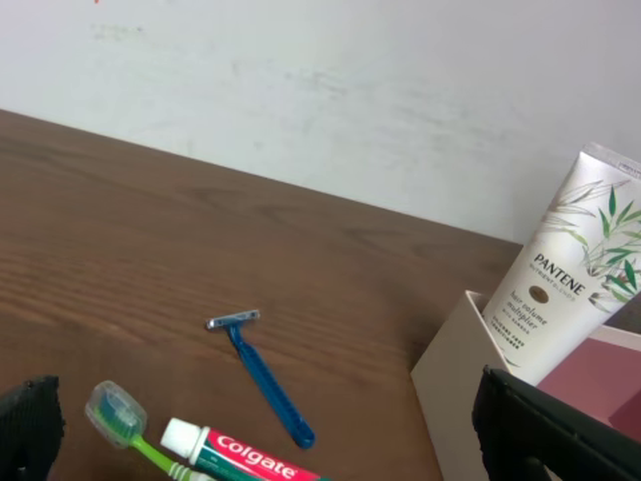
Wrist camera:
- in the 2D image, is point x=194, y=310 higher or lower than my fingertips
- higher
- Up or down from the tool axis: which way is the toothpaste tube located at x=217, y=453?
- down
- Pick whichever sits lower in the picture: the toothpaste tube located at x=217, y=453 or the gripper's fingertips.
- the toothpaste tube located at x=217, y=453
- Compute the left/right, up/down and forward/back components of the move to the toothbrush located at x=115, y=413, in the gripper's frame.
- left 8.1 cm, down 12.2 cm and forward 10.5 cm
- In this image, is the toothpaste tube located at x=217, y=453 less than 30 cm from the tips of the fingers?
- yes
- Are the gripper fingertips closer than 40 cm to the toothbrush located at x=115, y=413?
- yes
